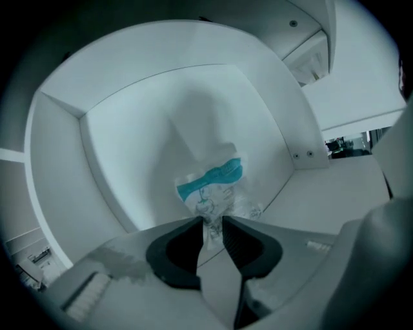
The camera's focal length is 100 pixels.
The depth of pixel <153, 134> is 102mm.
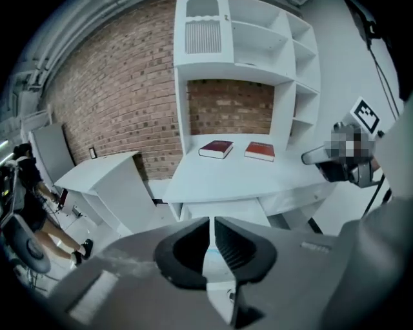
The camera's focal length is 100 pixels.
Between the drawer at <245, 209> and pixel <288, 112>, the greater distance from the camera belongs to pixel <288, 112>.
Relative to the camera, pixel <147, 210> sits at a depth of 940mm.
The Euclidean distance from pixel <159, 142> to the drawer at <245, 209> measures 861mm.
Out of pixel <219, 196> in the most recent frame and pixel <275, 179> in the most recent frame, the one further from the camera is pixel <275, 179> in the most recent frame.
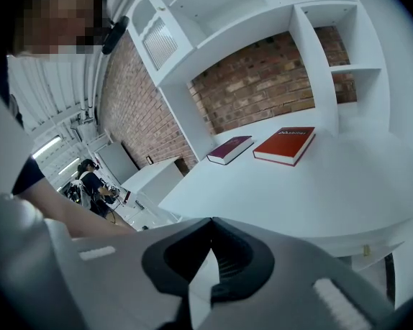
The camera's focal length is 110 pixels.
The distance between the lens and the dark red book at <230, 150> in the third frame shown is 500mm.
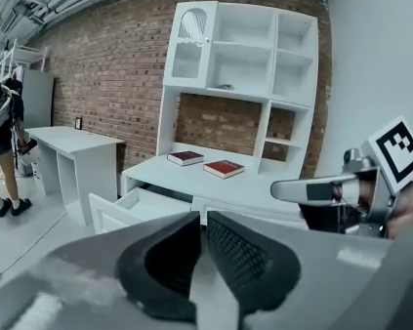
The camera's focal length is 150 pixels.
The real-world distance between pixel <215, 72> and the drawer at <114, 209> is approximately 1075mm.
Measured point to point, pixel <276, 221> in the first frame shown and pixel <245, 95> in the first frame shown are 217mm apart.
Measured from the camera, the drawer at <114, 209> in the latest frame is 480mm away.
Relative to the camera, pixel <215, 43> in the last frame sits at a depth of 727mm.
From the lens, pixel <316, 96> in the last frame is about 969mm away.
